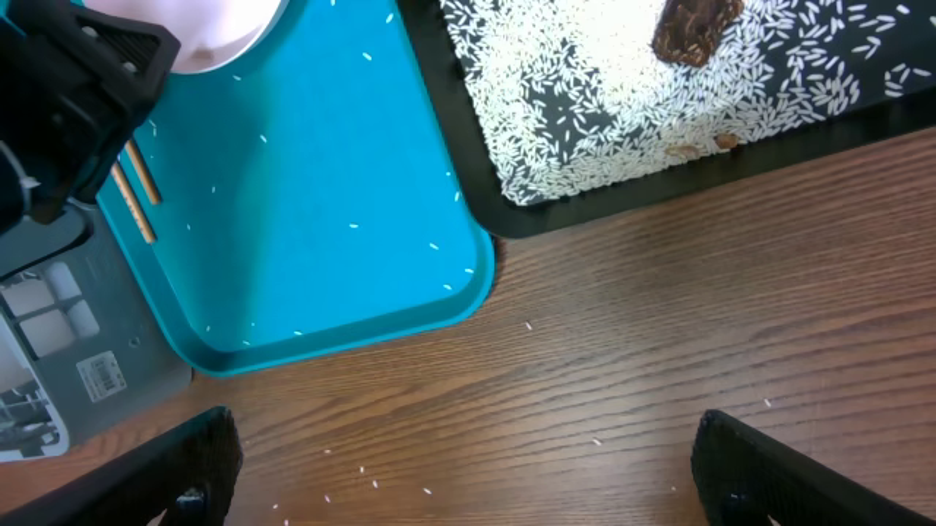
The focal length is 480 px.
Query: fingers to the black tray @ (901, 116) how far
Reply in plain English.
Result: About 250 millimeters.
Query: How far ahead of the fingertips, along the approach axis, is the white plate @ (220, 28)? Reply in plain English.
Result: 269 millimeters in the pointing direction.
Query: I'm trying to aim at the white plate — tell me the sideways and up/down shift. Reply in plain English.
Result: About 161 millimeters left and 82 millimeters up.
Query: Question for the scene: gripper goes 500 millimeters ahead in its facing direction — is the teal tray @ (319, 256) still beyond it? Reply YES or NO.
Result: NO.
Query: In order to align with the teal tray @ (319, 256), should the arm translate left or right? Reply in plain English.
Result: Looks like left.
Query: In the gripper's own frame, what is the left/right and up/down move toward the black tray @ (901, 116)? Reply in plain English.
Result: Move the gripper 196 millimeters right and 42 millimeters up.
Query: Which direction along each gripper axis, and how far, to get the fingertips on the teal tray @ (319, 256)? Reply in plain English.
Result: In the end effector's own frame, reaching the teal tray @ (319, 256) takes a move of 105 millimeters left, 67 millimeters down and 239 millimeters forward.
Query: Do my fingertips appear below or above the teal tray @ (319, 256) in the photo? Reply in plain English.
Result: In the photo, the fingertips are below the teal tray @ (319, 256).
